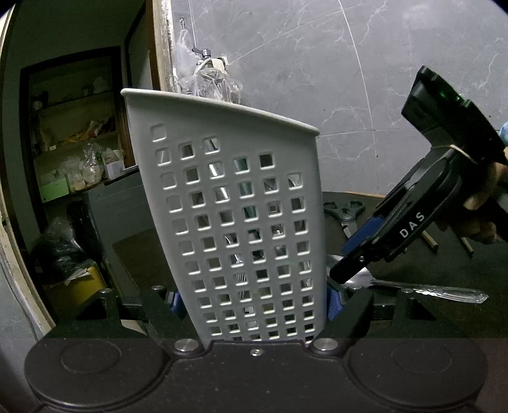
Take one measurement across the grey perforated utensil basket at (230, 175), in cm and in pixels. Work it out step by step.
Actual size: about 6.4 cm
Opposite edges: (153, 218), (322, 209)
Size in the image = sqrt((322 - 153)^2 + (218 - 209)^2) = 169 px
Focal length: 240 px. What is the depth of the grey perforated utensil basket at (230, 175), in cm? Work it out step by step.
Distance = focal length * actual size / size in the image = 240 * 6.4 / 169 = 9.1 cm
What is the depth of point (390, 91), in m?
0.38
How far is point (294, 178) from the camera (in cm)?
8.6
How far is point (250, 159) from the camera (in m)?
0.08
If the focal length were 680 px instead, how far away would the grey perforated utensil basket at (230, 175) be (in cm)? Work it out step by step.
Distance = focal length * actual size / size in the image = 680 * 6.4 / 169 = 25.8 cm
